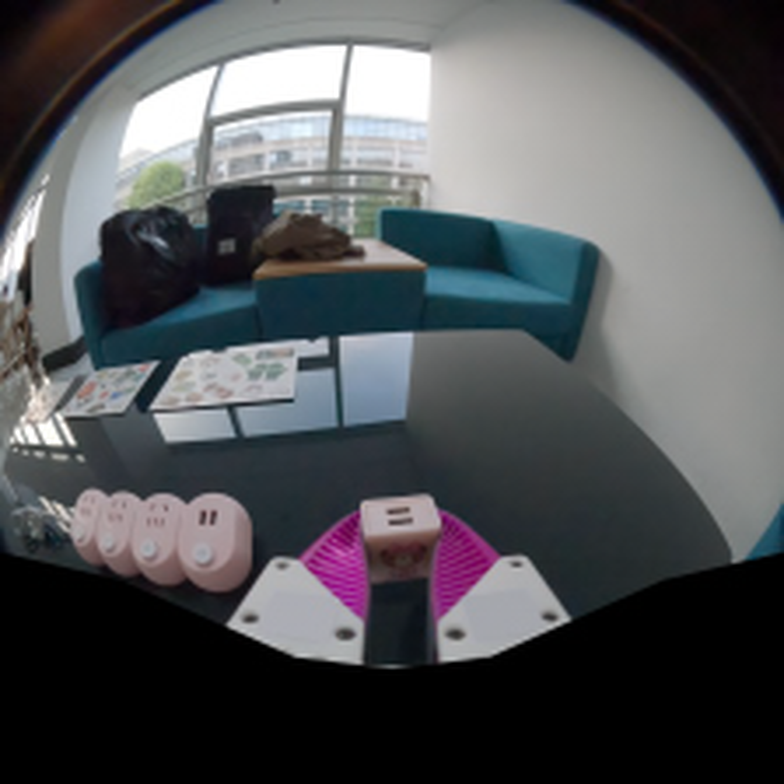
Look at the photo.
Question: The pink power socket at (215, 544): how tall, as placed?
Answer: 0.036 m

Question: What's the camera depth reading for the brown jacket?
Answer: 0.752 m

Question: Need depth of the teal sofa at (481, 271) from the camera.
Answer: 1.288 m

